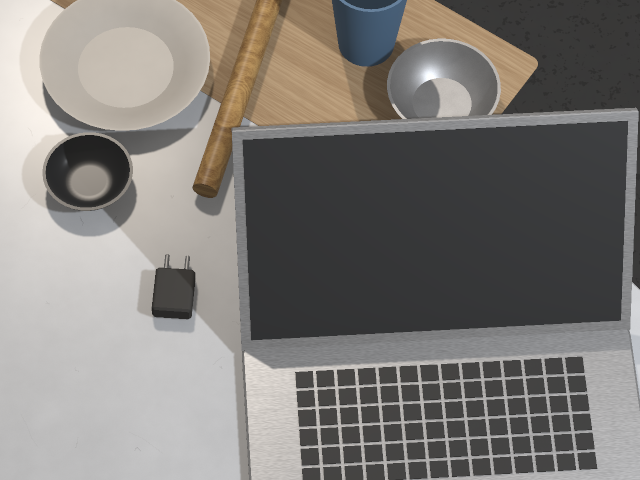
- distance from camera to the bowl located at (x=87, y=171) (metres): 2.32
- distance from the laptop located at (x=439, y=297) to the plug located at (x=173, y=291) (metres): 0.25
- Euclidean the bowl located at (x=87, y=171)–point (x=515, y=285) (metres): 0.43
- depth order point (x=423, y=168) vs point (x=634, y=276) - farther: point (x=634, y=276)
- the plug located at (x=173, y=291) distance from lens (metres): 2.24
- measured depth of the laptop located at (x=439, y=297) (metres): 2.21
